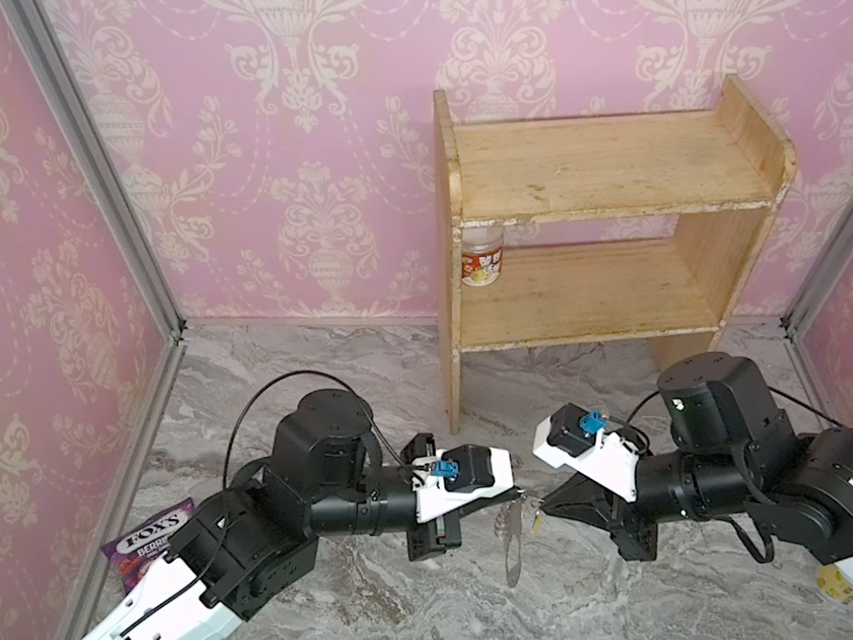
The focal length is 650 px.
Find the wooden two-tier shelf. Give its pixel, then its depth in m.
(672, 298), 0.971 m
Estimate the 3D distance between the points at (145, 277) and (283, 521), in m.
0.833
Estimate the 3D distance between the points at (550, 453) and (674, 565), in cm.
50.7
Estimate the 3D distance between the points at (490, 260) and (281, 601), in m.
0.562
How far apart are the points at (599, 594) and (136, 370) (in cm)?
86.9
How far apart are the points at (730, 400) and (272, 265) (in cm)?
92.4
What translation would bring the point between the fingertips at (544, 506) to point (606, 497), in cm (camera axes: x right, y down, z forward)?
4.3, -2.0, -6.9
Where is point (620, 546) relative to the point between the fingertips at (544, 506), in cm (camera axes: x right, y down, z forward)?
5.6, 2.3, -6.3
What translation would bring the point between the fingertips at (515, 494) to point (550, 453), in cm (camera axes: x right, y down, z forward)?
2.0, -4.7, -8.0
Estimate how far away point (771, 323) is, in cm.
126.8
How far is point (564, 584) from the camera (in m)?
0.904
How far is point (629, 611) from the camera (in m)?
0.879
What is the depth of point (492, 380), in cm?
115.1
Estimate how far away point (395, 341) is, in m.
1.210
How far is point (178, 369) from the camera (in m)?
1.185
